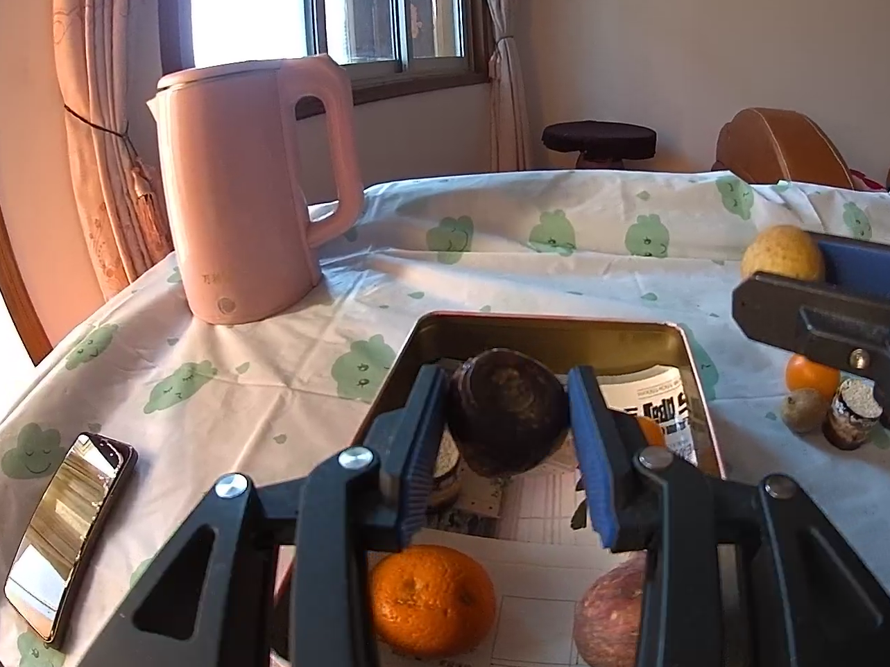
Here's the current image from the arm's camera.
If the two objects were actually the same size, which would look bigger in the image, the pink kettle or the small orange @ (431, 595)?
the small orange
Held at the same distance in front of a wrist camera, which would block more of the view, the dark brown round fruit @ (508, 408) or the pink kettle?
the pink kettle
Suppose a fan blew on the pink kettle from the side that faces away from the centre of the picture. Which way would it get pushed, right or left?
right
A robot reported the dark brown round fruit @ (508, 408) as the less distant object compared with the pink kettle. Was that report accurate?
yes
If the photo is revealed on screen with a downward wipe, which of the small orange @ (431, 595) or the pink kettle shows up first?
the pink kettle
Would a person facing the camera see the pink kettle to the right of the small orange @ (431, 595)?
yes
